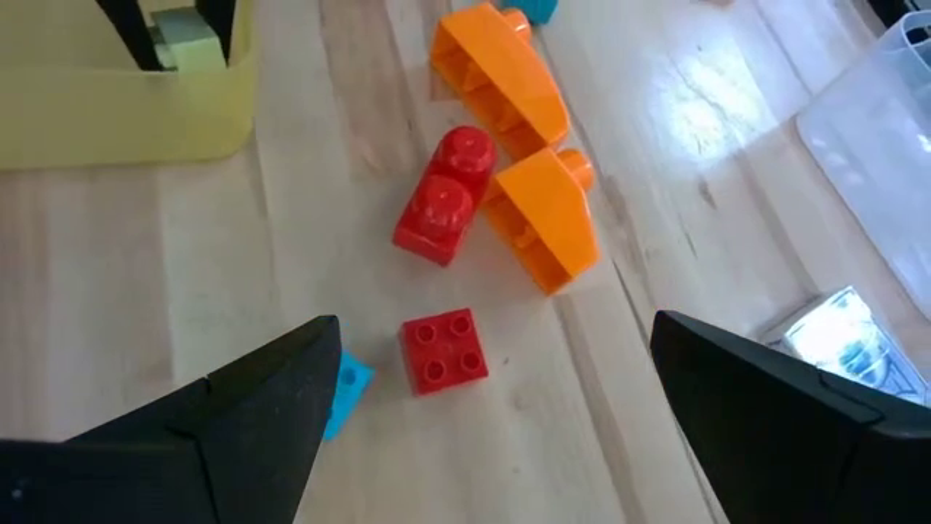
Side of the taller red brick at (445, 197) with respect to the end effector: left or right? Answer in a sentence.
From the hand's current position, the taller red brick at (445, 197) is to the left.

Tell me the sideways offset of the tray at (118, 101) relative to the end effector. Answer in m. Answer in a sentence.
The lateral move that lines the hand up with the tray at (118, 101) is 0.143 m to the left.

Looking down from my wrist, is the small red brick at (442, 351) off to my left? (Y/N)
Y

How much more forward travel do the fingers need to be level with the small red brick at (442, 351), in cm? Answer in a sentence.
Depth-wise, along the approach, the small red brick at (442, 351) lies in front of the fingers by 8.2 cm.

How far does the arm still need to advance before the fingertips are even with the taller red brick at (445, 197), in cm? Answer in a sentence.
The along-axis distance from the fingertips to the taller red brick at (445, 197) works out to 11.5 cm.

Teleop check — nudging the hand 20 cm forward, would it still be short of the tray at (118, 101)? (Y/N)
N

